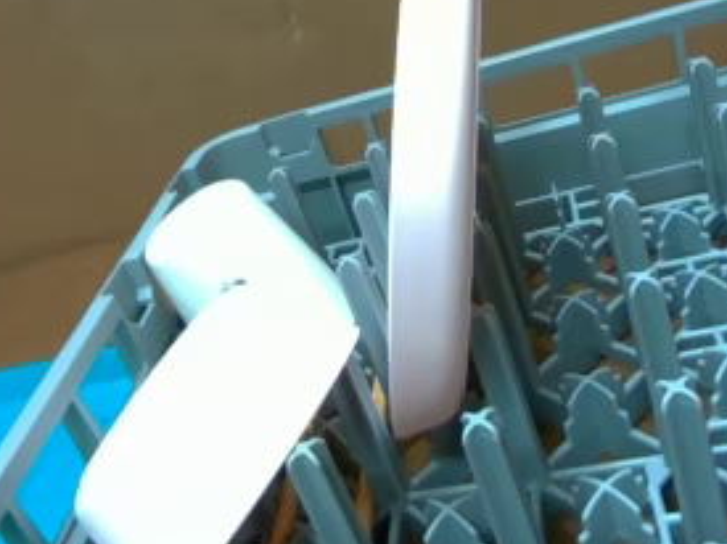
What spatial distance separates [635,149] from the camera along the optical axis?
45.5 cm

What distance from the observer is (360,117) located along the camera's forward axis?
47.3 centimetres

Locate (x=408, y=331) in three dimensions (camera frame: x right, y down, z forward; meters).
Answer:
(0.011, 0.015, 0.224)

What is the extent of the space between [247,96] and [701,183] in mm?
320

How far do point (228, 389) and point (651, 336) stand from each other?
0.444ft

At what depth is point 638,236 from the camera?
1.044 feet

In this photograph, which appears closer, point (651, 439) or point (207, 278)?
point (651, 439)

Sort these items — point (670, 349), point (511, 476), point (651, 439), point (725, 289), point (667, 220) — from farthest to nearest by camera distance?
point (667, 220) > point (725, 289) > point (651, 439) > point (670, 349) > point (511, 476)

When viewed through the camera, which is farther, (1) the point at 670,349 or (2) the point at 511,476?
(1) the point at 670,349

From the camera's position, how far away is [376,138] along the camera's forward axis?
453mm

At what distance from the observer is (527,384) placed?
34.9cm

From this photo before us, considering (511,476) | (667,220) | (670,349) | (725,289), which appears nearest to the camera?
(511,476)

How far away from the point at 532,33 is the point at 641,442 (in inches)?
12.98

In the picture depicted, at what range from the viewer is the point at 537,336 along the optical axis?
1.300 feet

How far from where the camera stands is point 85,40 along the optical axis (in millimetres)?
607

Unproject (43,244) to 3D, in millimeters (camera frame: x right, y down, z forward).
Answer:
(-270, -24, 716)

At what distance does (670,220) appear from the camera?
0.420 m

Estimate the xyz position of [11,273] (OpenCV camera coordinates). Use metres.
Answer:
(-0.298, 0.000, 0.721)

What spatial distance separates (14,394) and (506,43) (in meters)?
0.387

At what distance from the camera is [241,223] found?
375 millimetres

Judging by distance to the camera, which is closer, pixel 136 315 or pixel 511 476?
pixel 511 476

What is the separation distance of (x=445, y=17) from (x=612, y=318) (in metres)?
0.194

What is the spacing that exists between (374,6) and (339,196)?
0.502 ft
